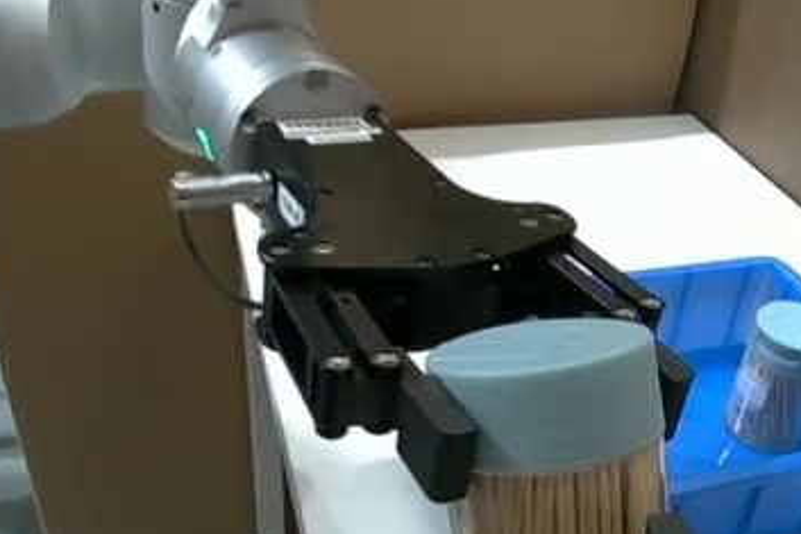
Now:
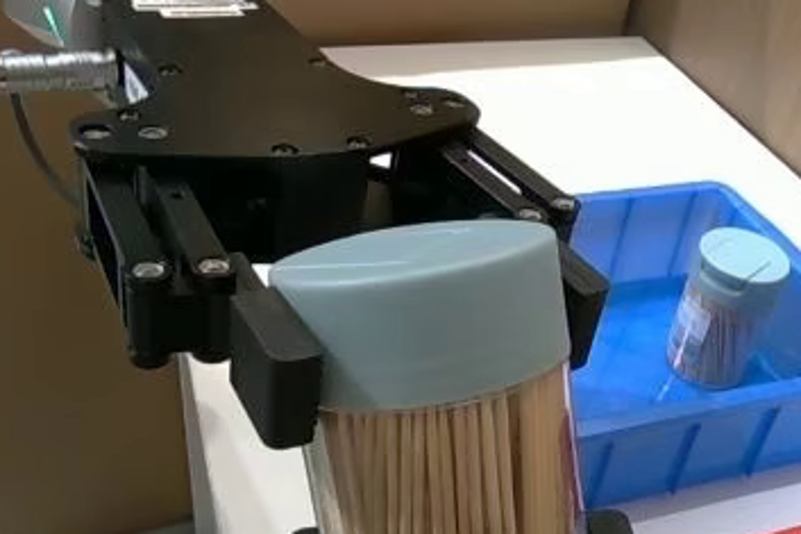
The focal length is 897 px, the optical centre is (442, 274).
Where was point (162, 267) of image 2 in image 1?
[347, 360]
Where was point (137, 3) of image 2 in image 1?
[286, 131]
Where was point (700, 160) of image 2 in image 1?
[751, 233]
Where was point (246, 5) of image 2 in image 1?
[372, 130]
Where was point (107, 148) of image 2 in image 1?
[290, 262]
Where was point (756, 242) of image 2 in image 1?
out of view
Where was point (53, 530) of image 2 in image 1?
out of view
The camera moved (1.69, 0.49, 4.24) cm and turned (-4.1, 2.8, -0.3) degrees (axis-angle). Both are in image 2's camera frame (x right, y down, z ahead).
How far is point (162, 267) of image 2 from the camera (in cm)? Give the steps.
Match in image 1: (347, 360)
Lens distortion: small
Without the rotation = (347, 360) rotated by (4.1, -2.8, 0.3) degrees = (303, 295)
Disparity in x = 303 - 162 = 141 px
Pixels from centre = 303 - 442 = -139 px
Depth = (focal length * move right - pixels from centre * move ahead) / disparity = (897 * 1.69 - (-139) * 4.24) / 141 = (1515.93 - (-589.36)) / 141 = 2105.29 / 141 = 14.9 cm
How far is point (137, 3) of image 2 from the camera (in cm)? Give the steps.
Match in image 1: (286, 131)
Lens distortion: small
Without the rotation = (286, 131) rotated by (4.1, -2.8, 0.3) degrees = (239, 62)
Disparity in x = 239 - 137 = 102 px
Pixels from centre = 239 - 442 = -203 px
Depth = (focal length * move right - pixels from centre * move ahead) / disparity = (897 * 1.69 - (-203) * 4.24) / 102 = (1515.93 - (-860.72)) / 102 = 2376.65 / 102 = 23.3 cm
